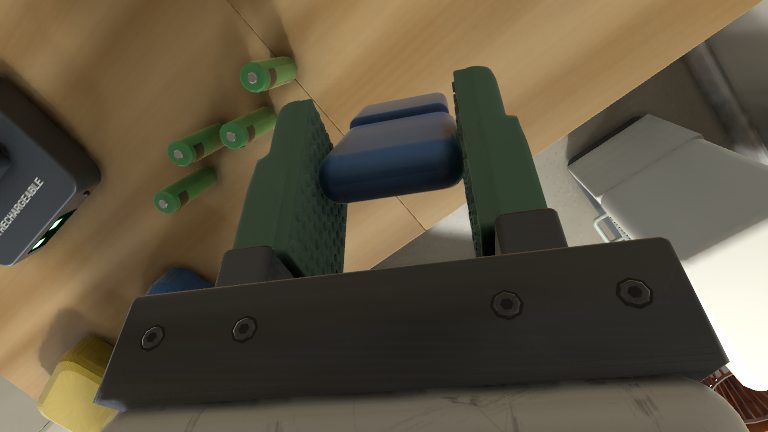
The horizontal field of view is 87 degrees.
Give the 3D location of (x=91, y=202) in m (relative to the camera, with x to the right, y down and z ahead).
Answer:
(-0.209, -0.010, 0.292)

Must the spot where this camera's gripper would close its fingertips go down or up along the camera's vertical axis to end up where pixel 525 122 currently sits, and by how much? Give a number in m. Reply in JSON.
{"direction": "up", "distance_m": 0.028}

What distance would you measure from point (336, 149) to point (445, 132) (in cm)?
3.1

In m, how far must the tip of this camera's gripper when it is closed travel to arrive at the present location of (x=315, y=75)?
0.130

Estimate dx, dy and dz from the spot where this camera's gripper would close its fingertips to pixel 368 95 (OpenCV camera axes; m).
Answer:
(-0.012, -0.045, 0.111)

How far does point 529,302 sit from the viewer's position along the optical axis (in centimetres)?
6.1

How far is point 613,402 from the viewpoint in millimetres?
51

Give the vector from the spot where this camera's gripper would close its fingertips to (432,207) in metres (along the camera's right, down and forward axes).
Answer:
(0.028, 0.020, 0.135)

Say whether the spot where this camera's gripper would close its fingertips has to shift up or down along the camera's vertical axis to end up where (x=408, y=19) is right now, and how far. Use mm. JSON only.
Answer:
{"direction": "up", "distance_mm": 80}

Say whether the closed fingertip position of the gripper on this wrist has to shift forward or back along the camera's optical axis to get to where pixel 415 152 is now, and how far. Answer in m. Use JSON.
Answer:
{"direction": "back", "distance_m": 0.026}

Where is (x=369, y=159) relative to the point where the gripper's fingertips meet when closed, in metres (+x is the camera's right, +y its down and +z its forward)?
(-0.007, 0.011, -0.024)

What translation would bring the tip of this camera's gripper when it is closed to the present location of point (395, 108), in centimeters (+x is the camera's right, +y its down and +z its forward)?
(0.1, -1.3, 1.8)

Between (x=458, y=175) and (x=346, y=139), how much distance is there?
1.56 inches

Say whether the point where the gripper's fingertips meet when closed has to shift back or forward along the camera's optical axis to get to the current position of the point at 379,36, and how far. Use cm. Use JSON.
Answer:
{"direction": "forward", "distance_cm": 9.7}

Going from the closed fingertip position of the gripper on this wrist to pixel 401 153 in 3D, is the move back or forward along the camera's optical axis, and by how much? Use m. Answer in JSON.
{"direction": "back", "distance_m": 0.026}

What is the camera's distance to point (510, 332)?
0.195 ft

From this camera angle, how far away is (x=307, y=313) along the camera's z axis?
6.8 cm

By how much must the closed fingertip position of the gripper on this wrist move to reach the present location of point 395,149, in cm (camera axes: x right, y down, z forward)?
(0.0, 0.9, -2.4)

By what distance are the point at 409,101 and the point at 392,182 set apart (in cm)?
6.2

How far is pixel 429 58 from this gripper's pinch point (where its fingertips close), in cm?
11.9
